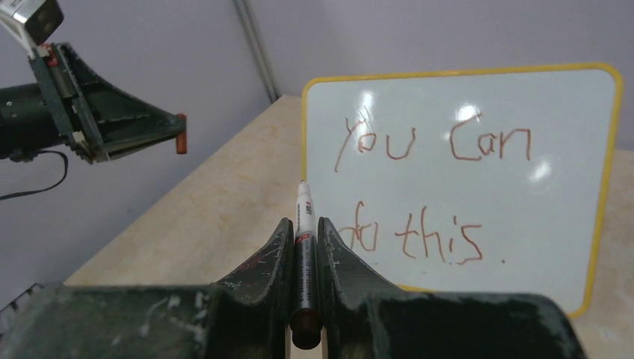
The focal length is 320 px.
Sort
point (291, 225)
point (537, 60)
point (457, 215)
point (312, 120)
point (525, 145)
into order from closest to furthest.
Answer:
point (291, 225), point (525, 145), point (457, 215), point (312, 120), point (537, 60)

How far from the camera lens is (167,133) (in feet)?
1.073

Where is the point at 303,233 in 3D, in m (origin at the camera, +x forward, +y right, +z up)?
(0.139, -0.006, -0.022)

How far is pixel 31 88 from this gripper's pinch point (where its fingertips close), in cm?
29.0

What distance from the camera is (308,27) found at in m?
0.776

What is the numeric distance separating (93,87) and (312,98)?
9.84 inches

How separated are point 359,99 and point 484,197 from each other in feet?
0.631

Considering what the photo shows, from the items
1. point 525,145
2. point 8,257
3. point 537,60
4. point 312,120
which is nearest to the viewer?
point 525,145

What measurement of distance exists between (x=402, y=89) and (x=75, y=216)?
2.244ft

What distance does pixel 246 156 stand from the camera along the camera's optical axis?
0.789 m

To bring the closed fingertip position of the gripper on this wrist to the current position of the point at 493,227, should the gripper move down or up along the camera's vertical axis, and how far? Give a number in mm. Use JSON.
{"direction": "down", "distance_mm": 34}

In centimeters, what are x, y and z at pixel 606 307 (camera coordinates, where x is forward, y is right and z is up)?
(38.5, 34.9, -15.2)

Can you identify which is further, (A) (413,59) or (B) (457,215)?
(A) (413,59)

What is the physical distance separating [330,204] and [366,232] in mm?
63

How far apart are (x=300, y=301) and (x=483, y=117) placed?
1.148ft

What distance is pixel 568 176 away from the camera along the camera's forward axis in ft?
1.121

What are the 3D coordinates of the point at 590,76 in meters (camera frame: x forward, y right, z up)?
(0.323, 0.276, 0.106)

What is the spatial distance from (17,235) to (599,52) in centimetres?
103.7

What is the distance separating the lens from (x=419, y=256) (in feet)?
1.371

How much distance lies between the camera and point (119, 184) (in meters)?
0.714

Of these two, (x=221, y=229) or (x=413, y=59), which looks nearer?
(x=221, y=229)

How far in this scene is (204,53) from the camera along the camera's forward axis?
2.602ft

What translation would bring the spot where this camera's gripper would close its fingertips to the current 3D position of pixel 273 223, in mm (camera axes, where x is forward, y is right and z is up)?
(460, -79, -58)

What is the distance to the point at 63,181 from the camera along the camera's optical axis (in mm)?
627

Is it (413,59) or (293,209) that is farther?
(413,59)

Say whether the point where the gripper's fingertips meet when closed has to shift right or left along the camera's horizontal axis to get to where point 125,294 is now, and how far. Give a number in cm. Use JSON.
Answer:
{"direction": "left", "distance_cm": 1.6}

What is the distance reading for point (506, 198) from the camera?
369mm
